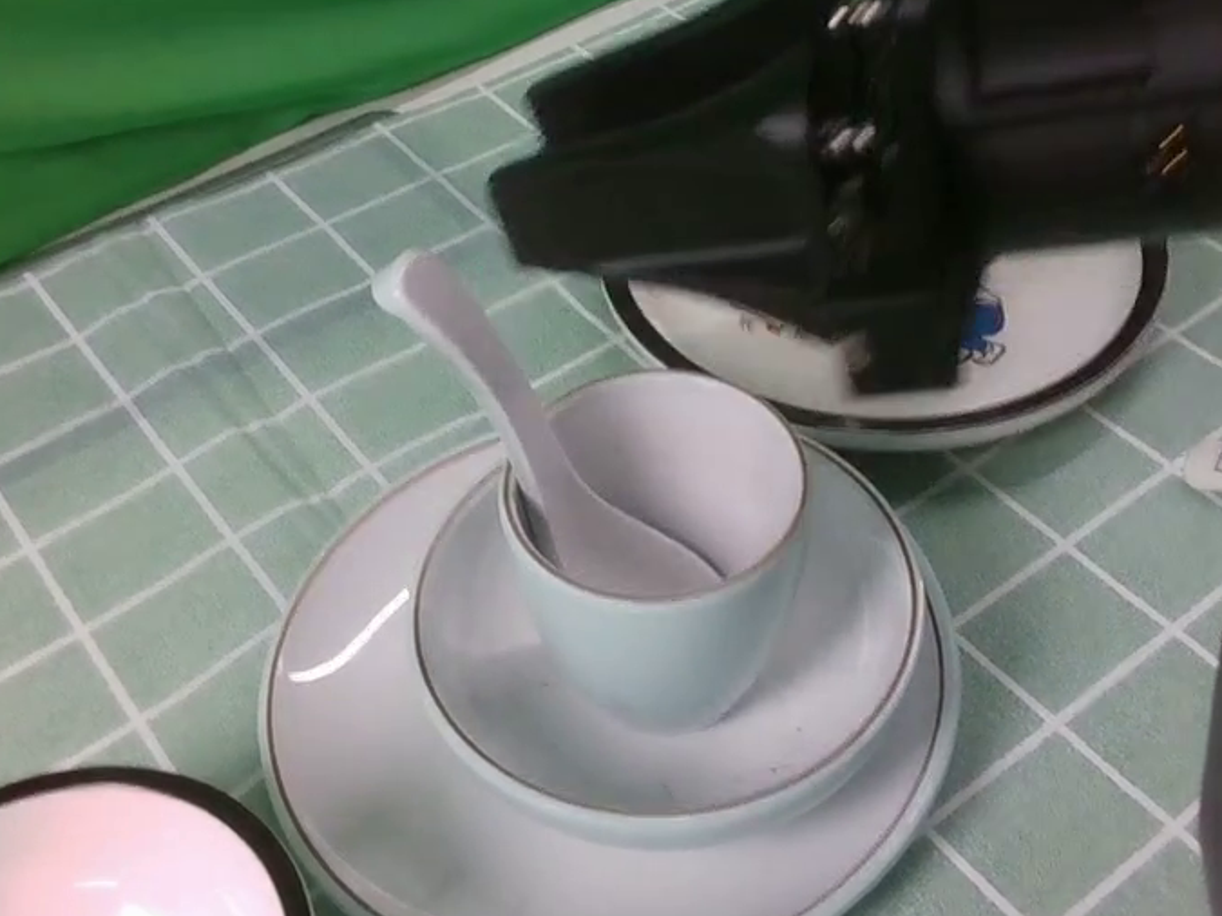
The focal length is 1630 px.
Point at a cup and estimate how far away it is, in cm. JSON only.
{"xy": [688, 455], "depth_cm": 40.8}
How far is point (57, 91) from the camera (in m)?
0.580
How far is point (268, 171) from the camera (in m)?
0.632
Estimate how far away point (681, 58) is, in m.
0.307
